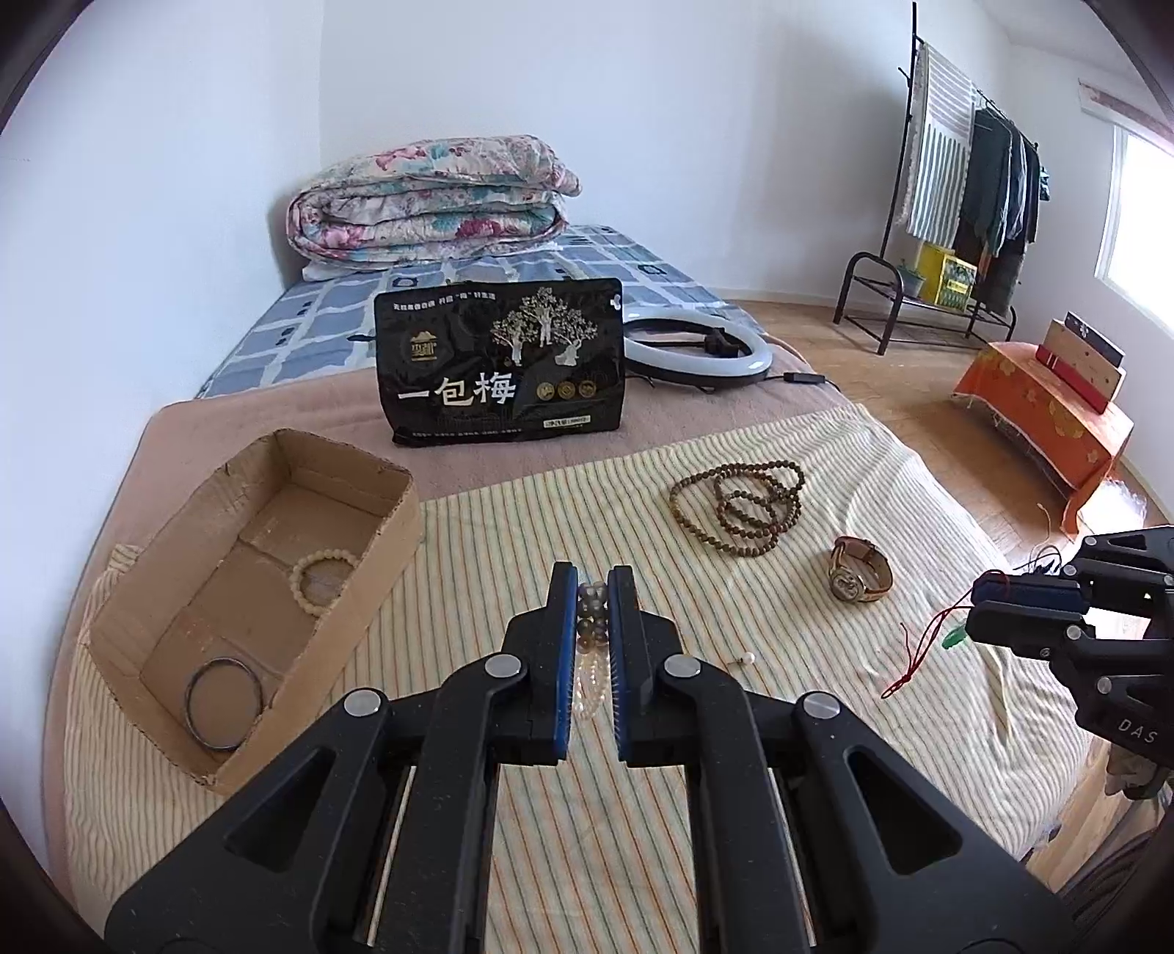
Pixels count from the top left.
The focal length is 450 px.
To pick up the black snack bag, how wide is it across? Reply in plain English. It measures about 0.150m.
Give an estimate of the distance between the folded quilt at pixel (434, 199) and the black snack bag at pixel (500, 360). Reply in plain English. Roughly 0.804m in a straight line.
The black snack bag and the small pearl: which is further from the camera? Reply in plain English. the black snack bag
